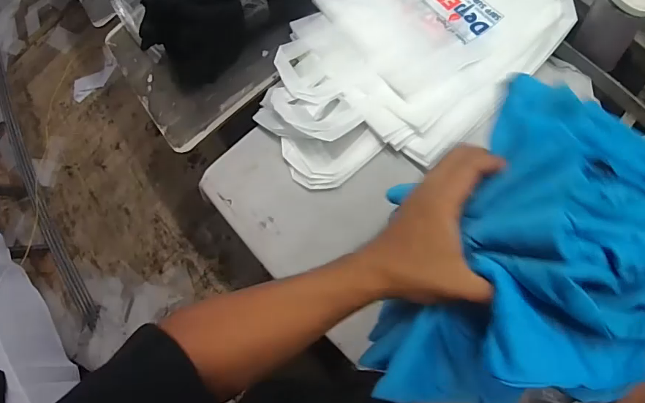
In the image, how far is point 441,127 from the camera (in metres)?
0.637

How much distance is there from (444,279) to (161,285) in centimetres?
146.9

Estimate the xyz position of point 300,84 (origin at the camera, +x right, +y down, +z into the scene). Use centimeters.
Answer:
(-3.8, -18.5, 70.1)

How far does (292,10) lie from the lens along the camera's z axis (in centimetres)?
73.9

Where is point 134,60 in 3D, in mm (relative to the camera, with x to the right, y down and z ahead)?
(-392, -275, 831)

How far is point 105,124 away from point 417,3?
1644 mm

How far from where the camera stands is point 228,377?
0.311 metres

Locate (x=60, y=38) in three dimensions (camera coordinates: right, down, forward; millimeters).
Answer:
(-1620, -913, 2245)

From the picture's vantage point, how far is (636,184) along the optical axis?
248 millimetres

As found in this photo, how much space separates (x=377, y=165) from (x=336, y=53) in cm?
21.2

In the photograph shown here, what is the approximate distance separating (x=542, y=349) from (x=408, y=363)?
121 mm

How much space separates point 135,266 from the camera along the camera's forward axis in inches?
63.33

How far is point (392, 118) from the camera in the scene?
2.142ft

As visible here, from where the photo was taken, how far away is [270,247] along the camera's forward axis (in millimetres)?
661

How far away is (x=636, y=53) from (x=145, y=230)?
1.943 metres

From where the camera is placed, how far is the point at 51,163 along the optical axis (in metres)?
1.844

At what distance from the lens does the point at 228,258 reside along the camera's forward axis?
1575mm
